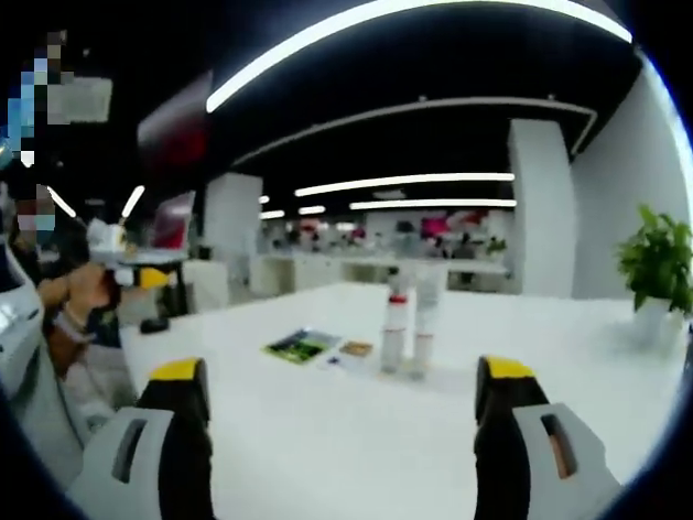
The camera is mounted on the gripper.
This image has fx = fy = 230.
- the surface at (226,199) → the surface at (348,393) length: 5.0m
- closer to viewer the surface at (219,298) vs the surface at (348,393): the surface at (348,393)
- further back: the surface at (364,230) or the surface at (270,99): the surface at (364,230)
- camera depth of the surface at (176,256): 0.7m
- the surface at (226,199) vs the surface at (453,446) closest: the surface at (453,446)
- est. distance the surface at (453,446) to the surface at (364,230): 5.9m
